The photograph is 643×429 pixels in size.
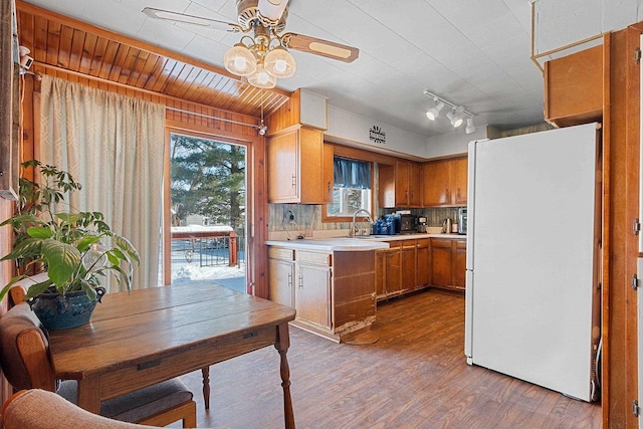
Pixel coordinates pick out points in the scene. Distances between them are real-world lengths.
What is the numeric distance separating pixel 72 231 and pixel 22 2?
1.78 m

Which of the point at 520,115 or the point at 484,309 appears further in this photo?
the point at 520,115

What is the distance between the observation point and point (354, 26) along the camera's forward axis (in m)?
2.31

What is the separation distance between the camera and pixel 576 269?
2039mm

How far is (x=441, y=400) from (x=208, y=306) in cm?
159

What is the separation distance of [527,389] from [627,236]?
1204 millimetres

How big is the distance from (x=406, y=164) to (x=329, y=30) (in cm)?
343

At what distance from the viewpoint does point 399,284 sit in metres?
4.50

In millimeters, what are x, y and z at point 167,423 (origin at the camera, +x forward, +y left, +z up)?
(1247, 600, -812)

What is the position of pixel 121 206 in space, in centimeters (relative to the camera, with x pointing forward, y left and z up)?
(271, 169, 7)

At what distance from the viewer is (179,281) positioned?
10.6 ft

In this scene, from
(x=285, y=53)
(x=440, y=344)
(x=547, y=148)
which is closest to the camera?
(x=285, y=53)

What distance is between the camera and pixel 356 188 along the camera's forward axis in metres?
5.03

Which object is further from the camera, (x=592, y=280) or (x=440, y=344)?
(x=440, y=344)

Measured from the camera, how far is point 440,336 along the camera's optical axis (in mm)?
3160

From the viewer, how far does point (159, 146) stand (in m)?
2.94

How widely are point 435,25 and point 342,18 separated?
68 cm

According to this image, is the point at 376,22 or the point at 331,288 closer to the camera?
the point at 376,22

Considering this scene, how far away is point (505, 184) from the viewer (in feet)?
7.71

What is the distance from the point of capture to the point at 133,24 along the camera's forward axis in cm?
227

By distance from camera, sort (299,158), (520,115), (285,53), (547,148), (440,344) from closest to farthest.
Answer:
1. (285,53)
2. (547,148)
3. (440,344)
4. (299,158)
5. (520,115)

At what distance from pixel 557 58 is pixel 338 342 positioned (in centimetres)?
278

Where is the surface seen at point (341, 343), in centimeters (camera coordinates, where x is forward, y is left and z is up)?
(301, -18, -121)
